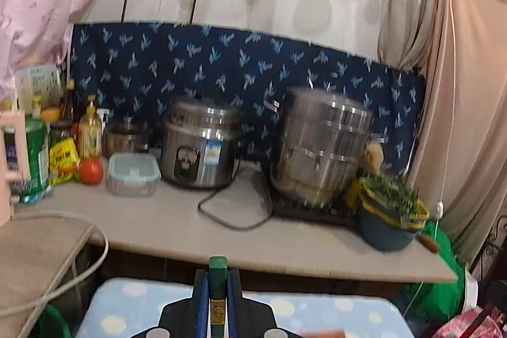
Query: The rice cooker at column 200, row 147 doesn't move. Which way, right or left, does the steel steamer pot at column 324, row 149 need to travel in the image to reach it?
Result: left
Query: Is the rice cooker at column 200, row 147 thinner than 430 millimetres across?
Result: yep
